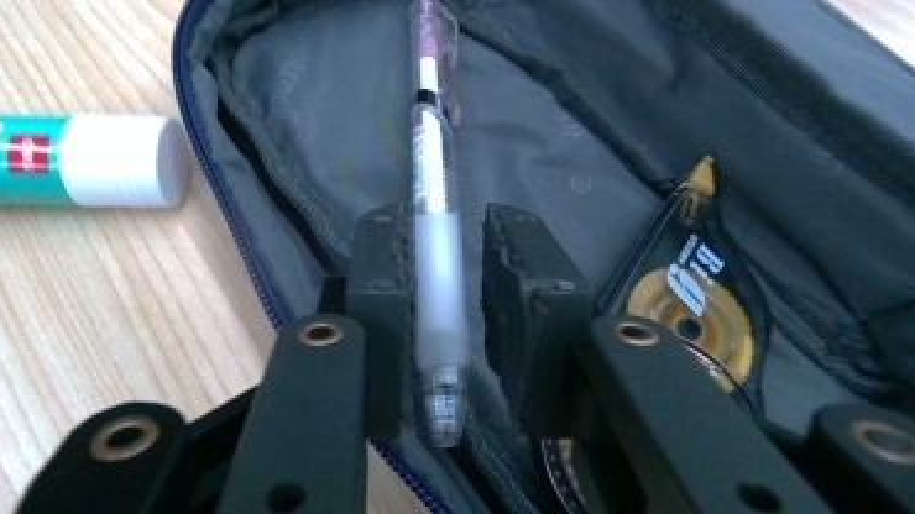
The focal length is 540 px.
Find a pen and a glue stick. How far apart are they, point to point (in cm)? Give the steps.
Pen: pixel (441, 322), depth ≈ 10.1 cm
Glue stick: pixel (92, 161), depth ≈ 14.0 cm
Offset across the image ≈ 9.5 cm
Depth offset = 14.0 - 10.1 = 3.9 cm
Distance = √(offset across the image² + depth offset²) = √(9.5² + 3.9²) = 10.3 cm
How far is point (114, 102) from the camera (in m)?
0.177
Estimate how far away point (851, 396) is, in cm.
13.5
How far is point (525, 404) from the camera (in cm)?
7.9
